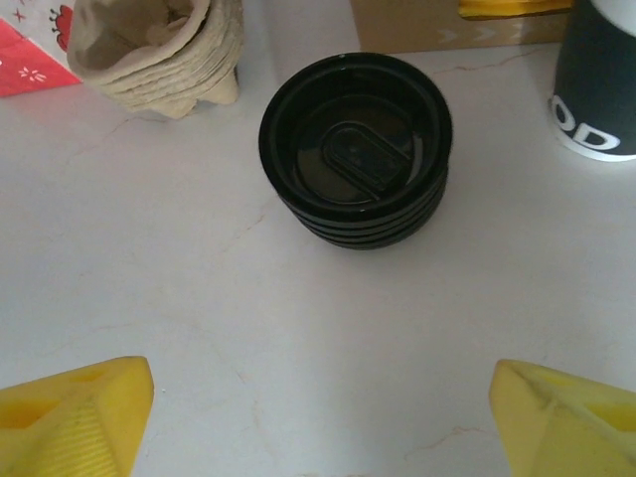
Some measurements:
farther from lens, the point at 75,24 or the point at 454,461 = the point at 75,24
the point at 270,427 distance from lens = 22 centimetres
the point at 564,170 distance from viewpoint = 21 centimetres
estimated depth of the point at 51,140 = 34 centimetres
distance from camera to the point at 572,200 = 21 centimetres
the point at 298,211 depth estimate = 18 centimetres
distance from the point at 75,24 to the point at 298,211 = 21 centimetres
